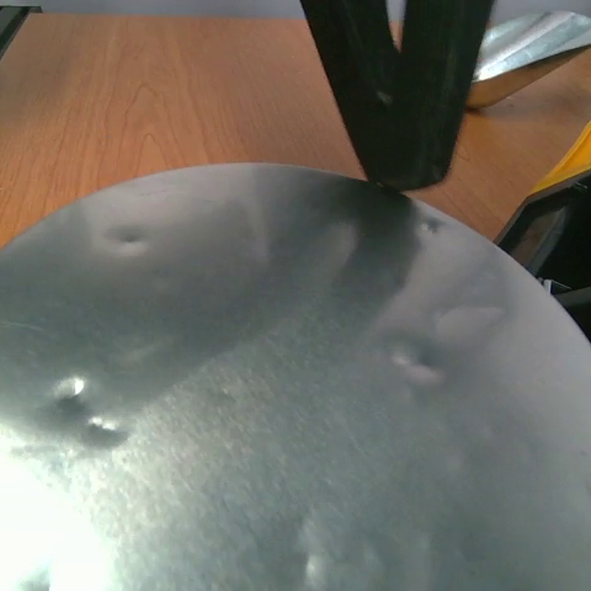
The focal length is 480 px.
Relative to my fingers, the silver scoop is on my right.
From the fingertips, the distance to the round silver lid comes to 0.049 m.
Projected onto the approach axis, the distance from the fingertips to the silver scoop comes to 0.318 m.
